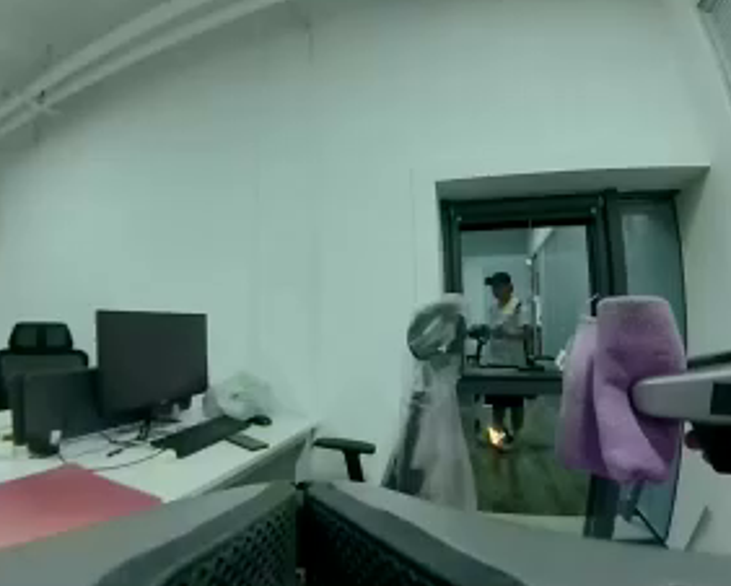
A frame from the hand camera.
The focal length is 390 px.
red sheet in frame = Yes.
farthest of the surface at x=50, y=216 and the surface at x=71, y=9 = surface at x=50, y=216
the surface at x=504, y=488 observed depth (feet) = 9.2
